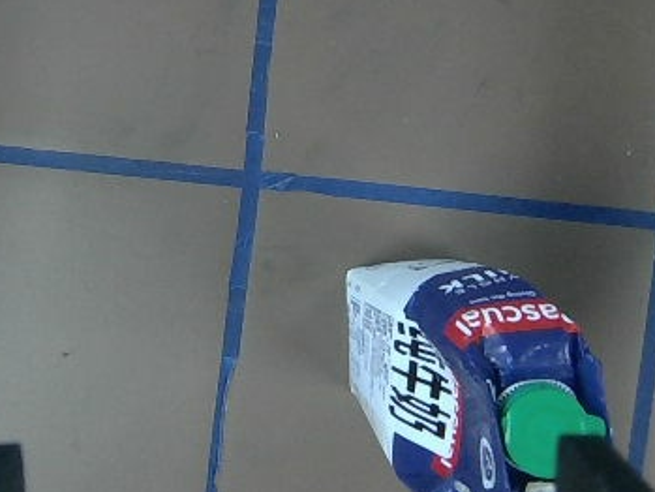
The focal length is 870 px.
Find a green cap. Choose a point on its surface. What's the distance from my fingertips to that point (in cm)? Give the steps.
Where the fingertips would meet: pixel (283, 457), depth ≈ 16.0 cm
Green cap: pixel (543, 410), depth ≈ 30.9 cm
Ahead = object depth − fingertip depth = 30.9 − 16.0 = 14.9 cm
Right of the fingertips ≈ 10.3 cm
Down from the fingertips ≈ 3.7 cm
Distance = √(ahead² + right² + down²) = √(14.9² + 10.3² + 3.7²) = 18.5 cm
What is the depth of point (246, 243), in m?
0.497
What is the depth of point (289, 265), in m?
0.497
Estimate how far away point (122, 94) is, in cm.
49.3
